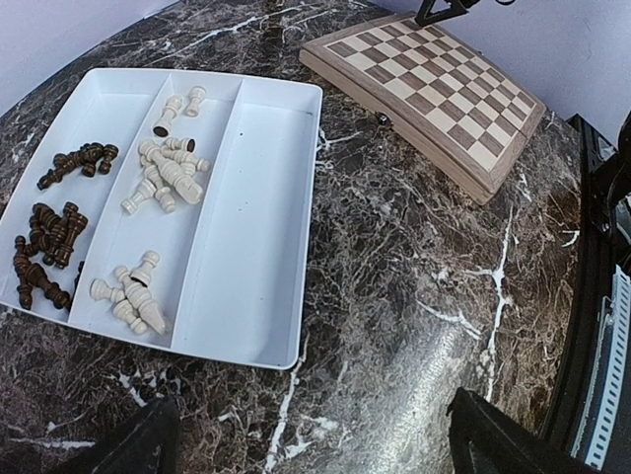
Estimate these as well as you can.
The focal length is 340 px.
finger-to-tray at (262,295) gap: 16.5 cm
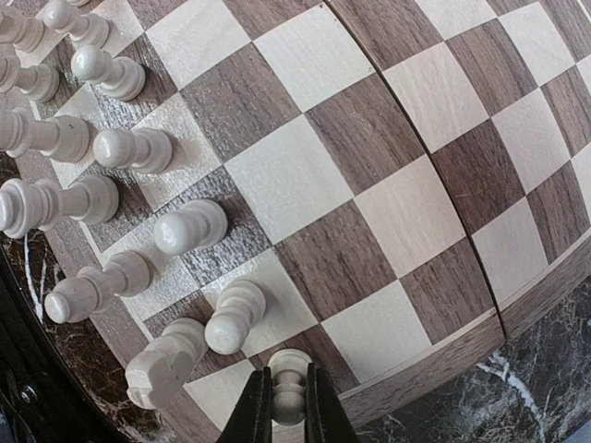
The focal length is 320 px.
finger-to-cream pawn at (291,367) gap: 0.7 cm
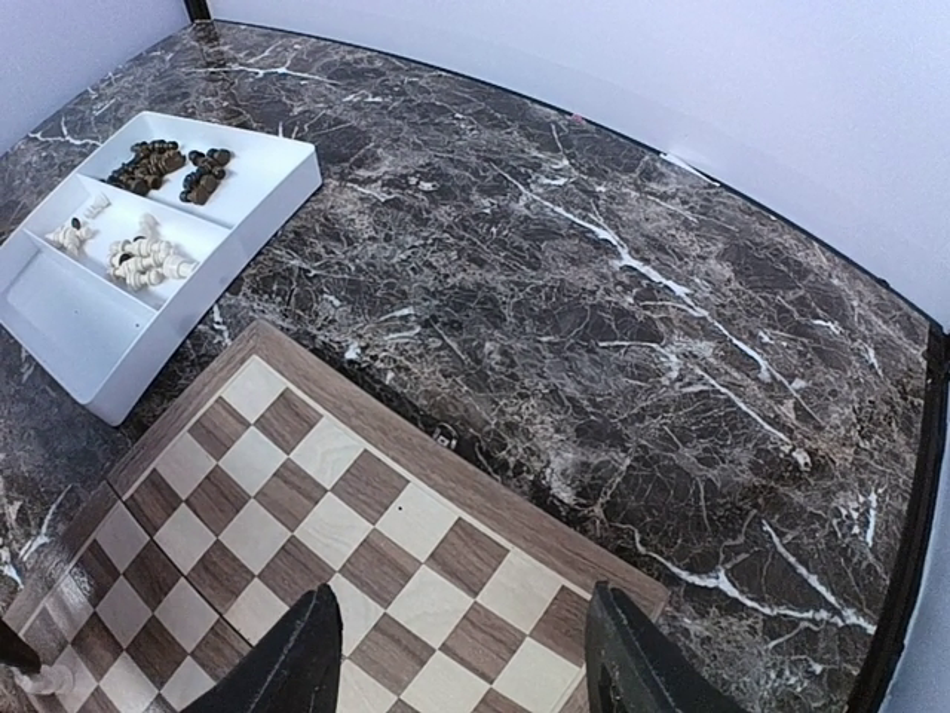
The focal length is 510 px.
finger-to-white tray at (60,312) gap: 43.2 cm
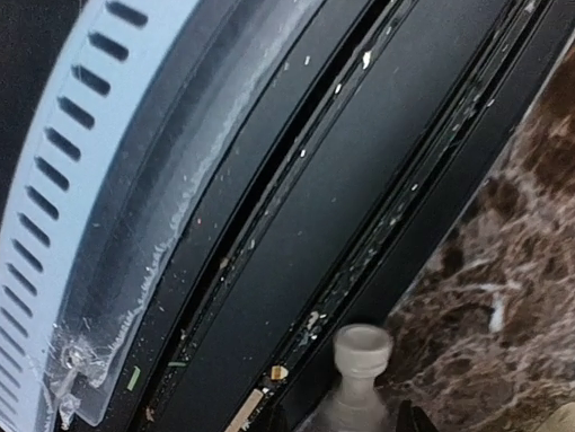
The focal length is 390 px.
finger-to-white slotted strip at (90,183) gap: 9.9 cm
